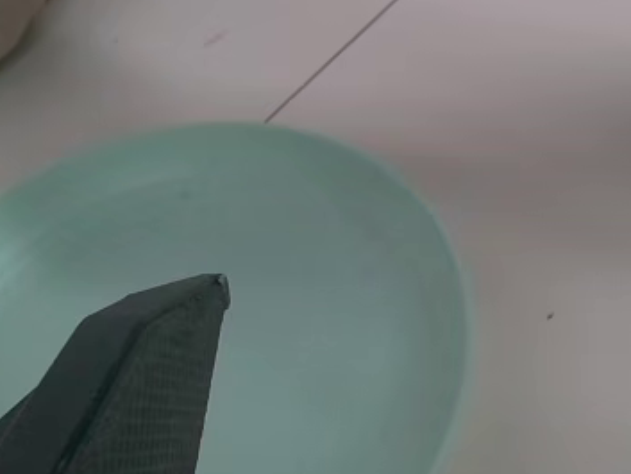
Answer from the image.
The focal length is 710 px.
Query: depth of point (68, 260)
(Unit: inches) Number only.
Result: 11
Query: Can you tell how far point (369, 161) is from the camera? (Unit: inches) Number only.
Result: 10
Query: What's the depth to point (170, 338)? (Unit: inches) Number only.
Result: 3
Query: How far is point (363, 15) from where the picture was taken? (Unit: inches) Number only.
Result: 14
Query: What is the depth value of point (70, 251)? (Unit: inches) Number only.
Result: 11
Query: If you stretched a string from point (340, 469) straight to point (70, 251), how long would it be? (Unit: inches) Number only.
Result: 5
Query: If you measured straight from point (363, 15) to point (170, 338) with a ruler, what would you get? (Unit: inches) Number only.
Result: 12
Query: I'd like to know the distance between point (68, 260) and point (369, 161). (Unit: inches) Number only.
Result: 5
